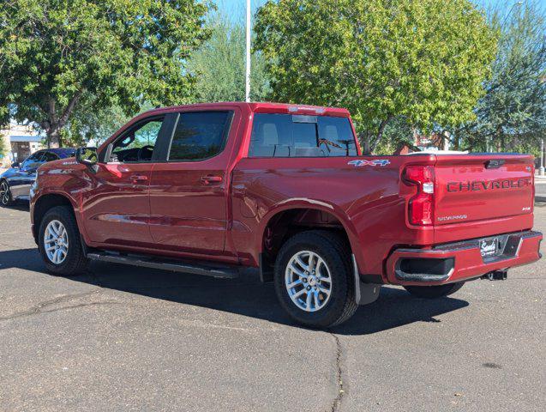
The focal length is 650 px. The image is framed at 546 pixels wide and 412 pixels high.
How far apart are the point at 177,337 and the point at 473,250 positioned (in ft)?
8.05

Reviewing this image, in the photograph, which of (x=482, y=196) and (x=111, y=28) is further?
(x=111, y=28)

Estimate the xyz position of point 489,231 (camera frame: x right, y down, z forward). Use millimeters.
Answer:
(1784, 208, 5367)

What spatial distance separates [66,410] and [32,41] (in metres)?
18.5

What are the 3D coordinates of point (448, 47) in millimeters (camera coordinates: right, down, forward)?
(5568, -5011, 20672)

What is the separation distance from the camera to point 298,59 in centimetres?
2134

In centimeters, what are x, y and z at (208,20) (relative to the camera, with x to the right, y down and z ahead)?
(-289, -833, 2930)

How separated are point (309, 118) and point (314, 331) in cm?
231

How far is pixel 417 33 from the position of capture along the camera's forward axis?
20.1m

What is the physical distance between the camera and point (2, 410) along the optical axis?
3.80 metres

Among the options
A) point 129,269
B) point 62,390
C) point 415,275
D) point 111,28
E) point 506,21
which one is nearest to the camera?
point 62,390

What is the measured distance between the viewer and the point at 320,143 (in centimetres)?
680

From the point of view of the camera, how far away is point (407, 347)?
16.7 ft

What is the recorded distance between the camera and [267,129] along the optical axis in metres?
6.34

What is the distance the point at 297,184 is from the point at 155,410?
2364 mm

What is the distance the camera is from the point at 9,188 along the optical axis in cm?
1759

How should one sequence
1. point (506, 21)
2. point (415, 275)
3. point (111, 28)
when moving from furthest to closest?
point (506, 21) → point (111, 28) → point (415, 275)

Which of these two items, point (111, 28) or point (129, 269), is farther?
point (111, 28)

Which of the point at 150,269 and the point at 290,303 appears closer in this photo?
the point at 290,303

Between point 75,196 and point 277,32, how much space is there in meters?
16.5

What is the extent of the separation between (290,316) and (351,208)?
1210mm

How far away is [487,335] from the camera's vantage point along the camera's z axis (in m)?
5.42

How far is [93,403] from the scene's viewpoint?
12.8 ft
